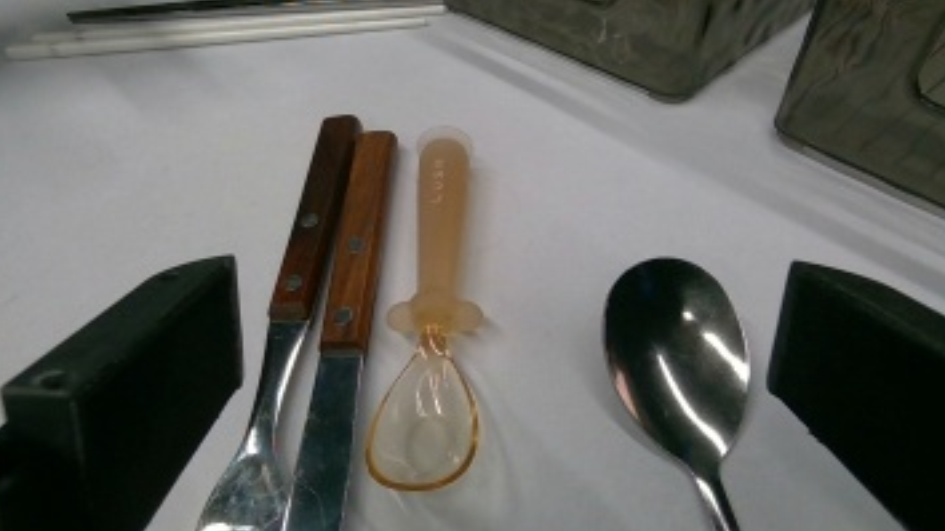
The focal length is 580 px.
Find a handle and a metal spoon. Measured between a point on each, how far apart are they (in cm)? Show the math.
Handle: pixel (348, 308), depth ≈ 16.8 cm
Metal spoon: pixel (676, 345), depth ≈ 14.1 cm
Gap in the image plane ≈ 8.4 cm
Depth gap = 16.8 - 14.1 = 2.7 cm
Straight-line distance = √(gap in the image plane² + depth gap²) = √(8.4² + 2.7²) = 8.8 cm
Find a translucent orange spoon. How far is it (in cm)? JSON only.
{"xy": [423, 425], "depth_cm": 14.7}
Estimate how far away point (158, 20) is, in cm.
35.1
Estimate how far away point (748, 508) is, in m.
0.125
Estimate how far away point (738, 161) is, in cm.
20.1
